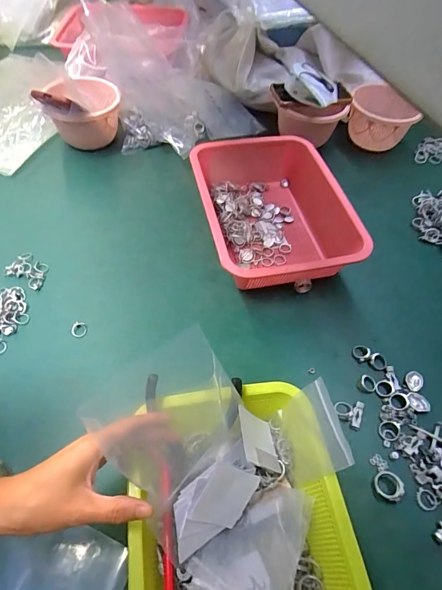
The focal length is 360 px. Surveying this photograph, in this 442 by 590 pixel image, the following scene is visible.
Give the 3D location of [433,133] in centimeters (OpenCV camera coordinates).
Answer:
(45.6, -34.7, 77.4)

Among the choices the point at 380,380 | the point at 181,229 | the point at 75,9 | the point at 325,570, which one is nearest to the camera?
the point at 325,570

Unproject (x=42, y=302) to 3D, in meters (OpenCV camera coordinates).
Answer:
(-0.261, 0.011, 0.526)

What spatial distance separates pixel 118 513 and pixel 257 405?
7.03 inches

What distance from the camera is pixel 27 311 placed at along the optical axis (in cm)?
51.5

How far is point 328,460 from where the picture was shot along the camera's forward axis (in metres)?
0.345

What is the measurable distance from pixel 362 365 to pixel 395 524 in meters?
0.183

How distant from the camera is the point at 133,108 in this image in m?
0.735

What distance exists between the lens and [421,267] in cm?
60.0

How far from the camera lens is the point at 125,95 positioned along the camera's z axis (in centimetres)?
71.8

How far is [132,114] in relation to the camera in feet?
2.420

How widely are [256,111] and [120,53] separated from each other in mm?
304

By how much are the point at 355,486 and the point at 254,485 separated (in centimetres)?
13.3

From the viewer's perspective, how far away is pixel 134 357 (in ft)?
1.609

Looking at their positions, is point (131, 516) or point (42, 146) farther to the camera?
point (42, 146)

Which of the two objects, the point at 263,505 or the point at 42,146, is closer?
the point at 263,505

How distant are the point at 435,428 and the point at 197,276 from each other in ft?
1.240

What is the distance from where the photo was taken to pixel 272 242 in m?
0.609

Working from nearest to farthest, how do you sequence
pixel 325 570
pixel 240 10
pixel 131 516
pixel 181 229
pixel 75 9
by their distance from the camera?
pixel 131 516 → pixel 325 570 → pixel 181 229 → pixel 240 10 → pixel 75 9

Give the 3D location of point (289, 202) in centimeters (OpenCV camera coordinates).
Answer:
(12.6, -16.9, 66.1)

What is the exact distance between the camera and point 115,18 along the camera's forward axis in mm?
794

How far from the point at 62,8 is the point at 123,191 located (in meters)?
0.727

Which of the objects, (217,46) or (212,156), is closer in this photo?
(212,156)
